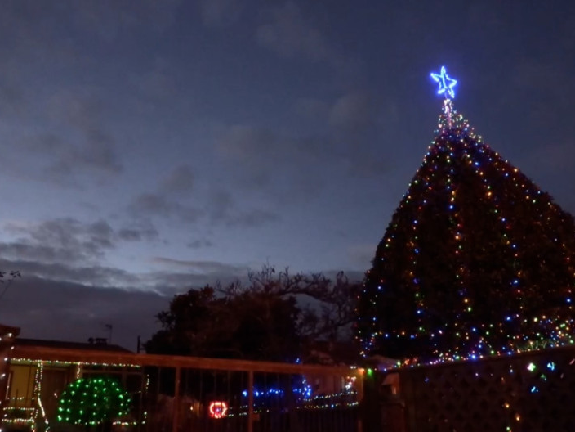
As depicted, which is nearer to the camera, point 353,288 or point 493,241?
point 493,241

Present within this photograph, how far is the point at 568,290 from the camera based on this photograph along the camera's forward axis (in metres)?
7.42

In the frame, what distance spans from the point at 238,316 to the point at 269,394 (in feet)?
32.7

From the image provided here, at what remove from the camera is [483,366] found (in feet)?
18.3

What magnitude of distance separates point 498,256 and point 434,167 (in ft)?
6.03

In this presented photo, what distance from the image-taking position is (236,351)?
17.0 meters

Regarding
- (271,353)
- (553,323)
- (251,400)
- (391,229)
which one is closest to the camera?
(251,400)

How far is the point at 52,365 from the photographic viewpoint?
16300 mm

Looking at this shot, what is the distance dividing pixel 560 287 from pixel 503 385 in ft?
8.52

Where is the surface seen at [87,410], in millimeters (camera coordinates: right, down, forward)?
(-2448, 2382, 7312)

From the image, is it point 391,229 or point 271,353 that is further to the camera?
point 271,353

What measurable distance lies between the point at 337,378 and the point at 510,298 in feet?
8.05

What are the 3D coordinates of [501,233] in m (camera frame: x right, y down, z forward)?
(2.90, 0.24, 7.84)

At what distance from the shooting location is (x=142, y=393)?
5.90 m

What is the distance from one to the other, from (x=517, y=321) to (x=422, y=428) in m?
2.10

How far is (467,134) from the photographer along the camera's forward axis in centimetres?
924

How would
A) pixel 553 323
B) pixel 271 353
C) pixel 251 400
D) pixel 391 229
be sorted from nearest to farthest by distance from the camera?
pixel 251 400, pixel 553 323, pixel 391 229, pixel 271 353

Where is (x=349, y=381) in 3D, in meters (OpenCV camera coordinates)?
(0.74, 1.97, 6.98)

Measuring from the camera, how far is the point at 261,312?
16727 millimetres

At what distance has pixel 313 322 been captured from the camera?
1673 cm

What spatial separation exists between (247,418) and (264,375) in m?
0.58

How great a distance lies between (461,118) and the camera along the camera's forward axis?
9.63 m

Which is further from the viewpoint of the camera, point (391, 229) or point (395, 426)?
point (391, 229)
